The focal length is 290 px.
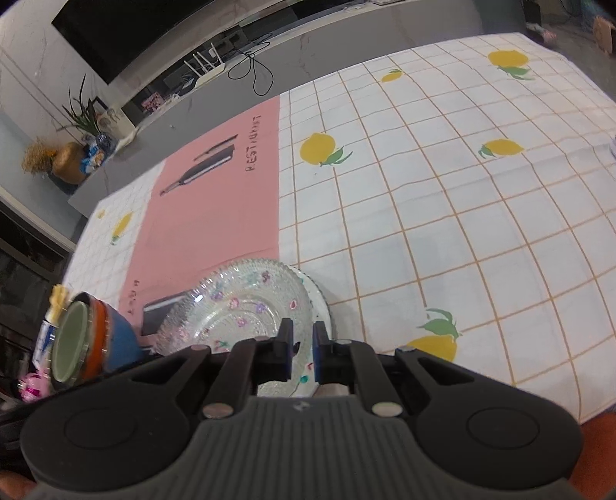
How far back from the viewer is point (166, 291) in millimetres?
331

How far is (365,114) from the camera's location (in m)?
0.333

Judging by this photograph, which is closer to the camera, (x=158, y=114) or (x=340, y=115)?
(x=340, y=115)

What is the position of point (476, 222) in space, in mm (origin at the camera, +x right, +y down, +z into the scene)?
(140, -30, 203)

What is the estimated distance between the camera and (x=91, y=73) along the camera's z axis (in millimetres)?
1154

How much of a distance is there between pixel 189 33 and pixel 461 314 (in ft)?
5.783

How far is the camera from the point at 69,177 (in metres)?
1.580

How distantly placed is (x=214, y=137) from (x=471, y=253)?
487mm

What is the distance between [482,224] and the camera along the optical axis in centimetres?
20.0

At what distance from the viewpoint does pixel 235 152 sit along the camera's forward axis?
42.2cm

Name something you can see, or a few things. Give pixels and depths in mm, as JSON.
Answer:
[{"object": "orange-and-blue bowl", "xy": [112, 339], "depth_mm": 239}]

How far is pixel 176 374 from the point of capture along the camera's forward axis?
0.070m

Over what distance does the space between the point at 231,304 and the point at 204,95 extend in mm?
1462

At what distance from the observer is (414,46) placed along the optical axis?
106.0cm

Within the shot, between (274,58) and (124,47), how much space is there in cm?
88.8

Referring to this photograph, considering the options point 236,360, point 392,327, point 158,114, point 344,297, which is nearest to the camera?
point 236,360

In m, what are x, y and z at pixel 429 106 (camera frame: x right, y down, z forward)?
(0.154, -0.187, 0.294)

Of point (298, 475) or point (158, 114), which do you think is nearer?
point (298, 475)
